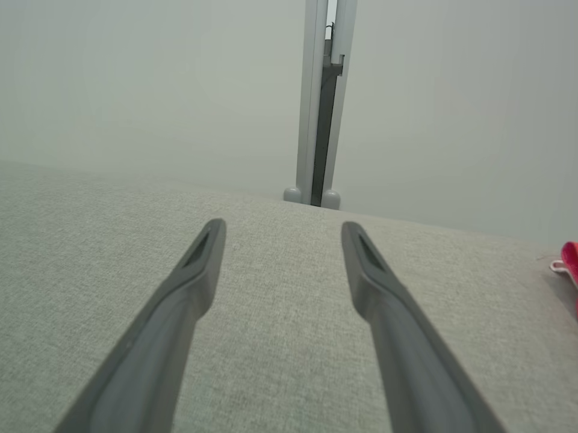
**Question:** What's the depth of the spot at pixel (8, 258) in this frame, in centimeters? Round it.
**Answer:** It's about 21 cm away.

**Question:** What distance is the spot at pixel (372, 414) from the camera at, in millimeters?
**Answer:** Roughly 136 mm.

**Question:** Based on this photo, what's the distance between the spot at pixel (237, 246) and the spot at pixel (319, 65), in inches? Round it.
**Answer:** I get 17 in.

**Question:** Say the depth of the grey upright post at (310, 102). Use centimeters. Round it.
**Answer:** It's about 56 cm away.

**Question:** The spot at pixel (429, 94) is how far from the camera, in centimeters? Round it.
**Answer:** Roughly 50 cm from the viewpoint.

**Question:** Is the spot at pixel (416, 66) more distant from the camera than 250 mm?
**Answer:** Yes.

